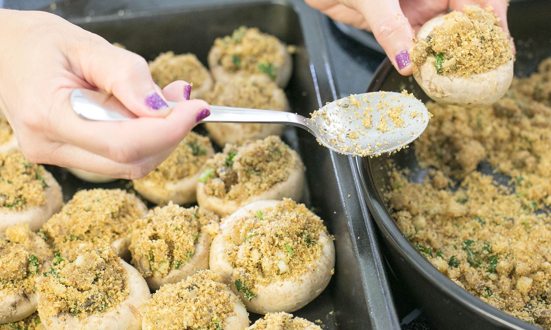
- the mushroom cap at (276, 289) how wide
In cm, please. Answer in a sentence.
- In reality, the mushroom cap at (276, 289) is 5.7 centimetres wide.
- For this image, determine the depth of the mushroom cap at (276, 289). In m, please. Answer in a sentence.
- The distance from the camera to the mushroom cap at (276, 289) is 0.296 metres.
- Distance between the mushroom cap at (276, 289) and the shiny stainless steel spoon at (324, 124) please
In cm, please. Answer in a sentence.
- Between the mushroom cap at (276, 289) and the shiny stainless steel spoon at (324, 124), the distance is 8.3 centimetres.
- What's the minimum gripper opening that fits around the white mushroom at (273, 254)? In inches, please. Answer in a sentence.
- The width across the white mushroom at (273, 254) works out to 2.3 inches.
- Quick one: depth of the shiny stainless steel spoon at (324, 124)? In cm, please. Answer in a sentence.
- The shiny stainless steel spoon at (324, 124) appears at a camera distance of 31.3 centimetres.
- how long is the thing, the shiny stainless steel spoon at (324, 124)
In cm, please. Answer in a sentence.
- End to end, the shiny stainless steel spoon at (324, 124) spans about 16.8 centimetres.
